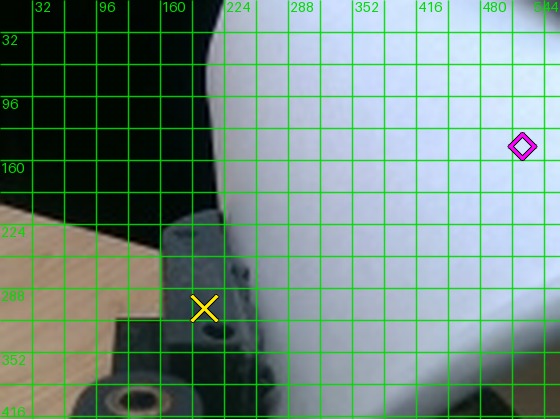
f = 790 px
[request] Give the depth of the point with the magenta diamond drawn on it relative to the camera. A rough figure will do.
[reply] 3 inches
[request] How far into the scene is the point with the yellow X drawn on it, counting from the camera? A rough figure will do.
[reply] 3 inches
